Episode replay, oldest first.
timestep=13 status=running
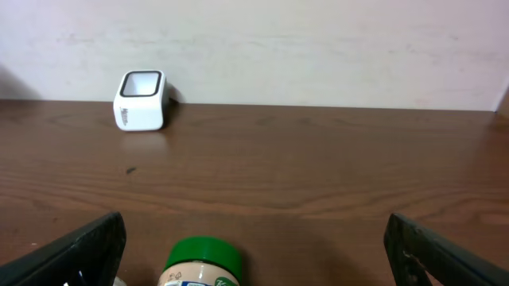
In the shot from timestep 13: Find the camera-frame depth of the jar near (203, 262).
The jar near (203, 262) sits about 7.7 inches away.

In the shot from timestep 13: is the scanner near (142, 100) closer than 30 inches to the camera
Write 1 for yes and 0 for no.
1

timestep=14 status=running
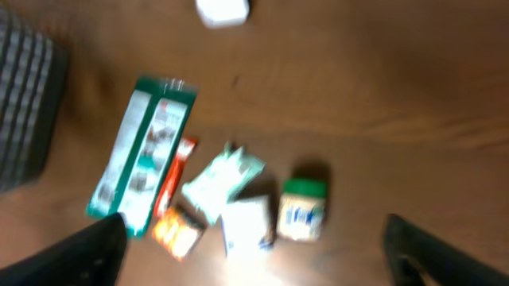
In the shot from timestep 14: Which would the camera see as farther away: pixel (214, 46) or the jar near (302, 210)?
I'd go with pixel (214, 46).

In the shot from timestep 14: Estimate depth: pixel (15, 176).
That's 20.2 inches.

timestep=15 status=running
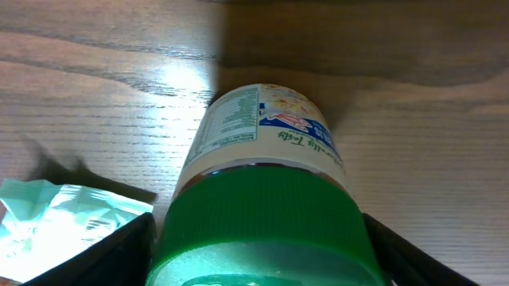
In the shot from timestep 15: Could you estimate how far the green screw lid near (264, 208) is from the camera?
It's roughly 2.4 inches from the lens.

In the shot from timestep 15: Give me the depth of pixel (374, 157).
5.8 inches or so.

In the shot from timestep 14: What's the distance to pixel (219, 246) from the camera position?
About 17.8 inches from the camera.

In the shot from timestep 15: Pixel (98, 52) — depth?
Estimated at 4.6 inches.

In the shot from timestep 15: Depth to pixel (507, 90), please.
Looks like 4.8 inches.

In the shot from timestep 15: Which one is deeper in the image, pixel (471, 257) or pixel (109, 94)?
Looks like pixel (471, 257).

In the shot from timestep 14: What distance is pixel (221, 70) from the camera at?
It's about 19.8 inches away.

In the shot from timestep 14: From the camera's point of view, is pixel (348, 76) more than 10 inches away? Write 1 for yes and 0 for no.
1

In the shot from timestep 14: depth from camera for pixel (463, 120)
Approximately 15.4 inches.

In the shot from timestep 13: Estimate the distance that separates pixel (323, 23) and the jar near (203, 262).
Roughly 19.7 inches.

